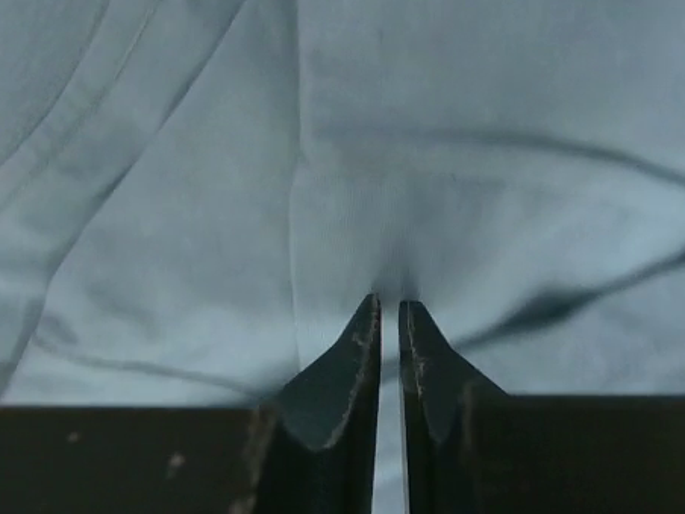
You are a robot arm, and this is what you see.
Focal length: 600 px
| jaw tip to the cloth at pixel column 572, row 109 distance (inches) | 2.5 |
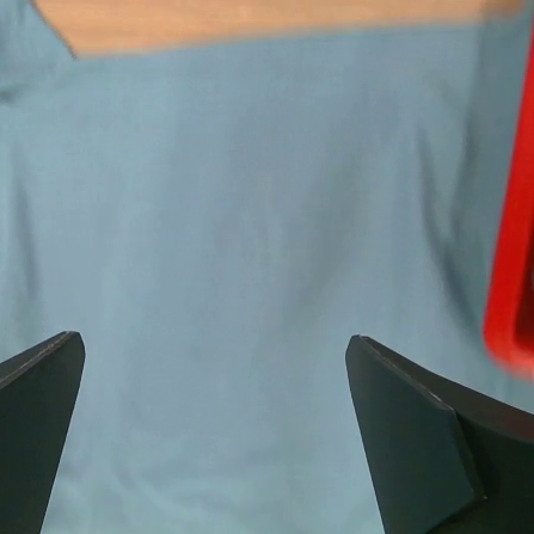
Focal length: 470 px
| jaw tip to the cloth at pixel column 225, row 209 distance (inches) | 9.5 |
